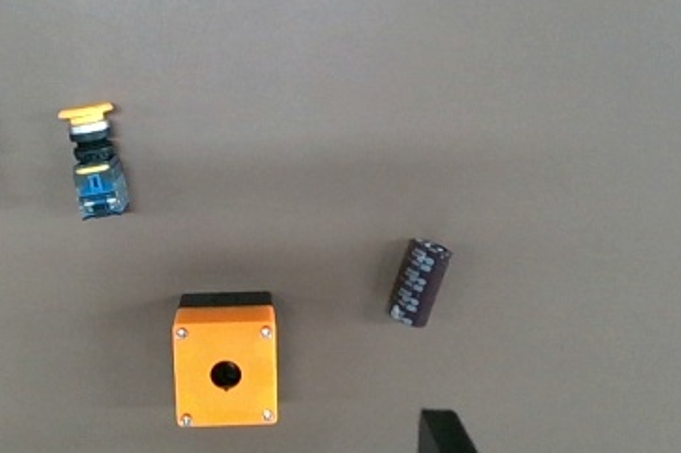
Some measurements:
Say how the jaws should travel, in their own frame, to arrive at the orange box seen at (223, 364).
Left by 1.3 cm, then down by 12.5 cm, then forward by 34.6 cm.
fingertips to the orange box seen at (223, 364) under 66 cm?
Yes.
